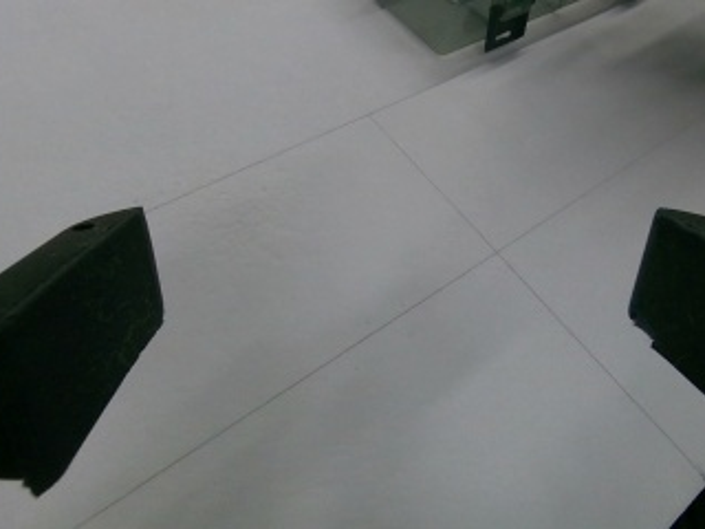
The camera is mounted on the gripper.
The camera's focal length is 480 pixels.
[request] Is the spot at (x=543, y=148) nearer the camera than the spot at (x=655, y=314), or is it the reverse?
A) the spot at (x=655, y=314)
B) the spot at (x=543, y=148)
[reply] A
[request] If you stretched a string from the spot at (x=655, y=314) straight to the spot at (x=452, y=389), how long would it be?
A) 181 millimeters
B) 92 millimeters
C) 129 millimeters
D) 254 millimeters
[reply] B
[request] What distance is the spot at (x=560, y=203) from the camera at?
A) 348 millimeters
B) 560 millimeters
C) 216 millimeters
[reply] C
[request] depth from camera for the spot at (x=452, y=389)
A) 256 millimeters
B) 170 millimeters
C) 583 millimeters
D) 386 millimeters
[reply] B
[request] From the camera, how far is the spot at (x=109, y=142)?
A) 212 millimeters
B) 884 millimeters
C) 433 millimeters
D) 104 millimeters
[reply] A
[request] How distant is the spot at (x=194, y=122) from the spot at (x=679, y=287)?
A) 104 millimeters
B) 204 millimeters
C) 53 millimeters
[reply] B
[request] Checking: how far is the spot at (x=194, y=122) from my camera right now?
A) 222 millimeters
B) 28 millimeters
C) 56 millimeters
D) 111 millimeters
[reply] A
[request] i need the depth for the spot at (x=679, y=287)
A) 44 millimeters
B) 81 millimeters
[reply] B
